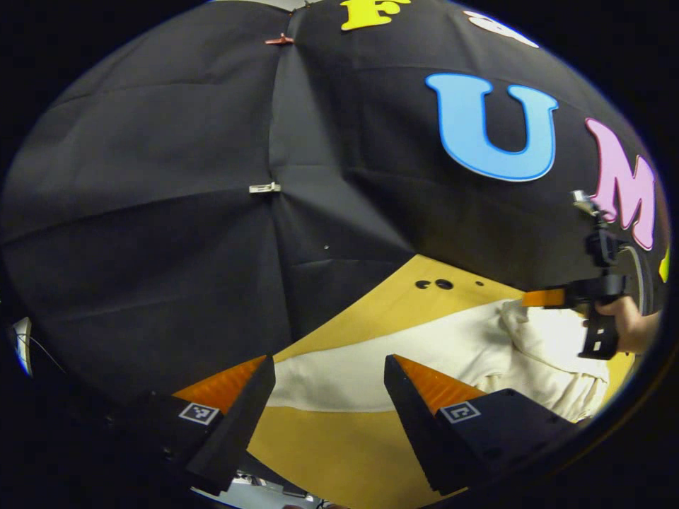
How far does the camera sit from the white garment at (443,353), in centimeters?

33.1 cm

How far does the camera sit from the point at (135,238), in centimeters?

35.5 cm

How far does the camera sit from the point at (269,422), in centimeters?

21.2 cm

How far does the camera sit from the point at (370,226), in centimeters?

71.2 cm

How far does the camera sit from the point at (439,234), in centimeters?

61.8 cm

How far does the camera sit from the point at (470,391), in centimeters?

8.1 cm

